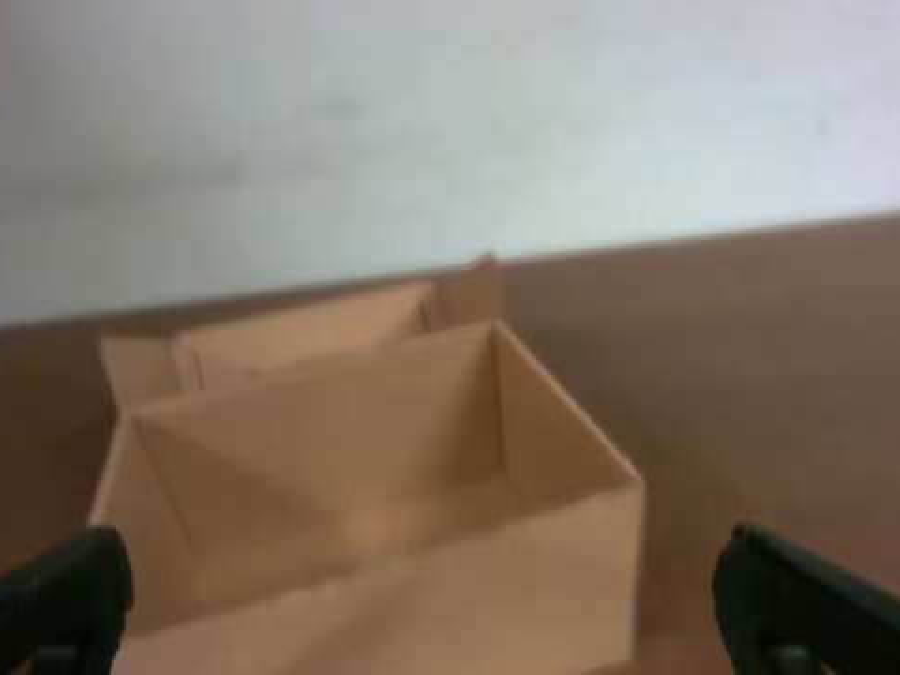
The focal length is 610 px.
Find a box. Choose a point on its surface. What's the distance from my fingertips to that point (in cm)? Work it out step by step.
Where the fingertips would meet: pixel (428, 554), depth ≈ 9.5 cm
Box: pixel (375, 507), depth ≈ 35.1 cm
Forward = object depth − fingertip depth = 35.1 − 9.5 = 25.6 cm
Right of the fingertips ≈ -3.3 cm
Down from the fingertips ≈ 6.3 cm
Distance = √(forward² + right² + down²) = √(25.6² + (-3.3)² + 6.3²) = 26.6 cm
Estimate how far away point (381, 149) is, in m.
0.573
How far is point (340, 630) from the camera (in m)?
0.198
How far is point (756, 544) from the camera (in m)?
0.084
